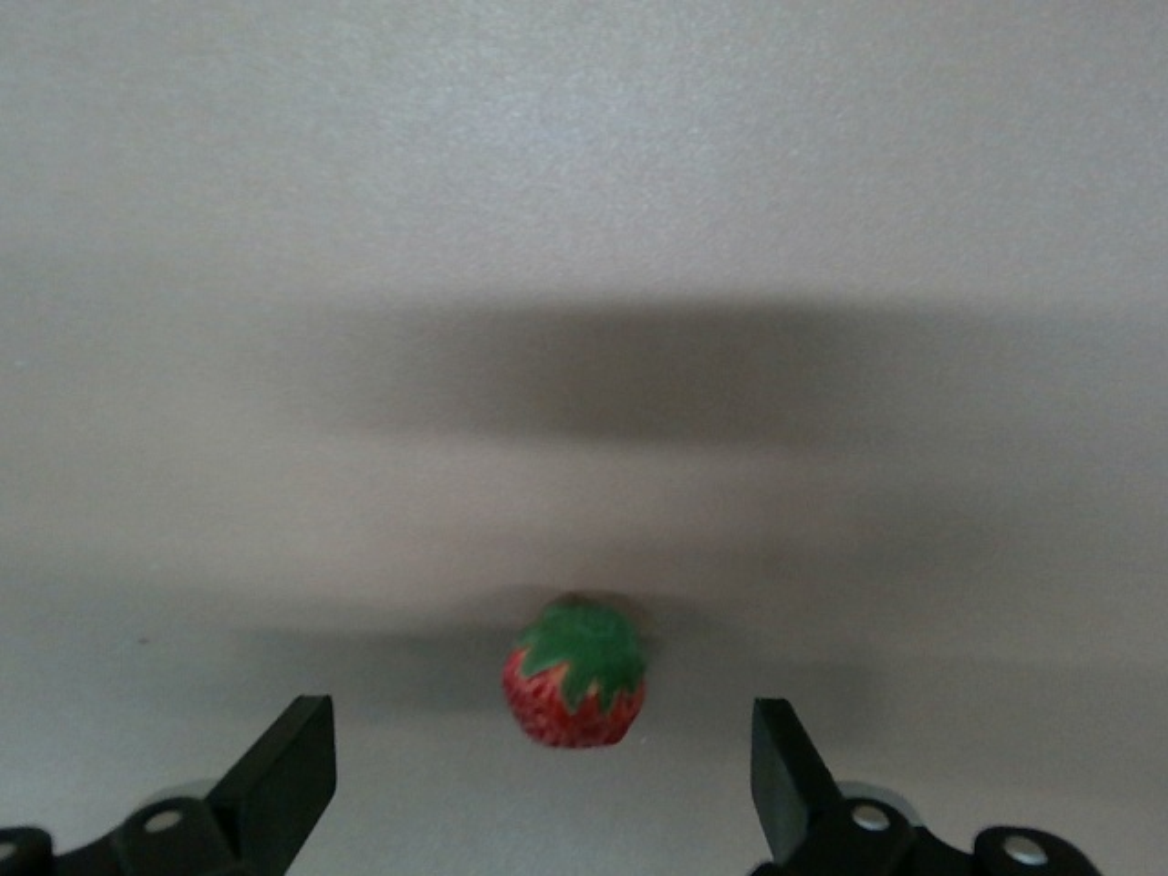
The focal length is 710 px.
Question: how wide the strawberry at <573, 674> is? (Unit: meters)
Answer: roughly 0.031 meters

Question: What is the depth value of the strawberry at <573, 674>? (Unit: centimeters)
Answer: roughly 15.0 centimeters

